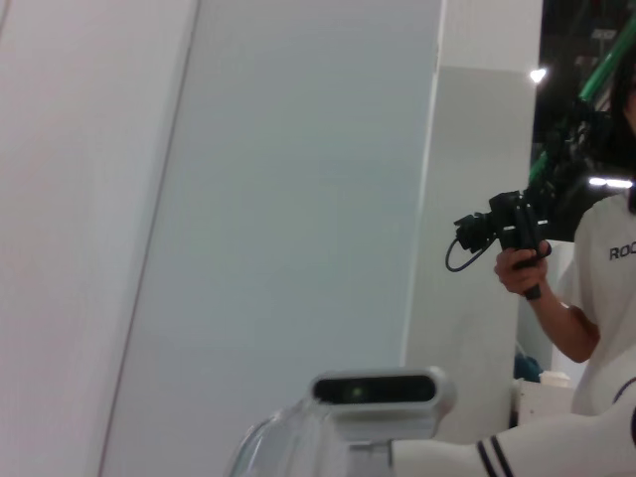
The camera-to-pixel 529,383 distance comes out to 173.0 cm.
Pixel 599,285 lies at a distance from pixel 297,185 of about 60.4 cm.
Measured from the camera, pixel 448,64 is 201.0 cm away.
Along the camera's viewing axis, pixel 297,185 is 91.6 cm out.
